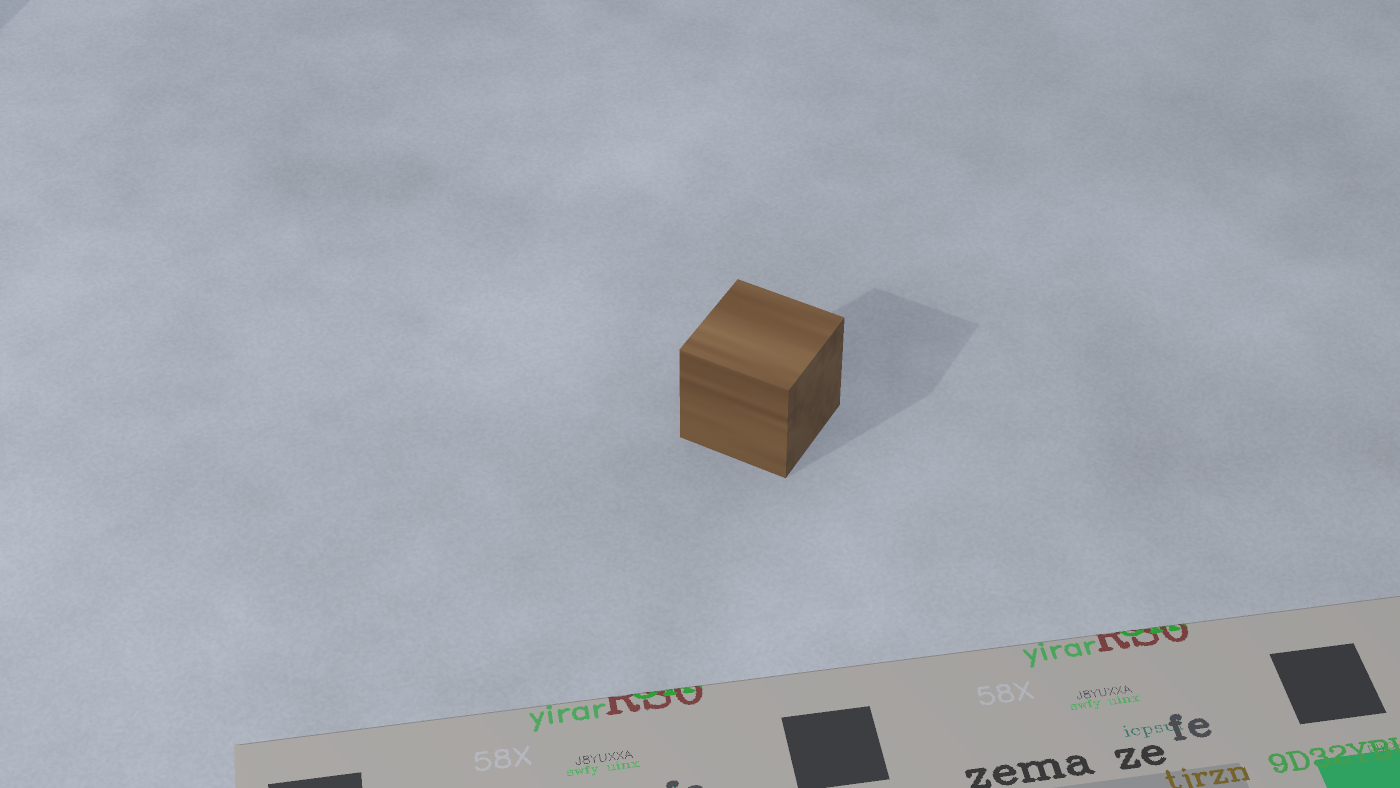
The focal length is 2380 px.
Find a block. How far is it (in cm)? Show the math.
Pixel: (760, 377)
Edge pixels: (729, 455), (789, 298)
Span in pixels = sqrt((789 - 729)^2 + (455 - 298)^2) = 168 px
Actual span: about 3.1 cm
Depth = focal length * actual span / span in pixels = 2380 * 3.1 / 168 = 43.9 cm
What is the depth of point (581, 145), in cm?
50.7
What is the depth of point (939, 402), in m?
0.450
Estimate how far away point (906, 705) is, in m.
0.283
